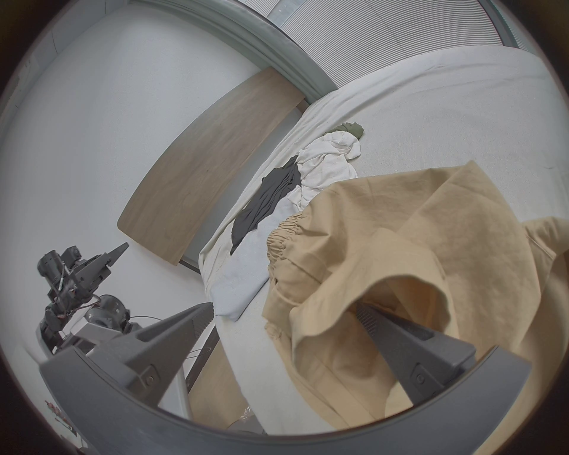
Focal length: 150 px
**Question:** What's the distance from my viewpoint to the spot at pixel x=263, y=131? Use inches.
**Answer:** Approximately 34.4 in

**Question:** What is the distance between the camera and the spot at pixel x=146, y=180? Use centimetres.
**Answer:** Approximately 59.3 cm

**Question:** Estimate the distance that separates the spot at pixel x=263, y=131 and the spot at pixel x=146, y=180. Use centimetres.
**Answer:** Approximately 73.6 cm

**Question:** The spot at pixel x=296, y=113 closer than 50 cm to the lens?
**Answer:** No

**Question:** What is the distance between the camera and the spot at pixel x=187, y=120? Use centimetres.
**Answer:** Approximately 69.2 cm

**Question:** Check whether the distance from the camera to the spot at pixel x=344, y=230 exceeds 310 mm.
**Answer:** No

